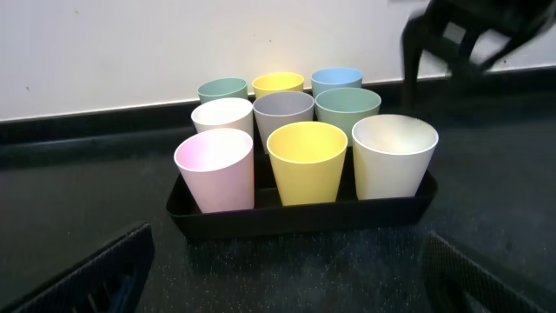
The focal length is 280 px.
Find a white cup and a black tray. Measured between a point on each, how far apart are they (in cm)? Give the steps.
White cup: at (394, 138), depth: about 33.9 cm
Black tray: at (273, 218), depth: about 31.2 cm
Offset in the image plane: about 17.3 cm
Depth offset = 33.9 - 31.2 = 2.7 cm
Total distance = sqrt(offset in the image plane^2 + depth offset^2) = sqrt(17.3^2 + 2.7^2) = 17.5 cm
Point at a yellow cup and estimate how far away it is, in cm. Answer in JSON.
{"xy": [306, 143], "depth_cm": 36.5}
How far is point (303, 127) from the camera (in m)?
0.357
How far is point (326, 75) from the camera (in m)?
0.520
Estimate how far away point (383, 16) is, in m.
0.547
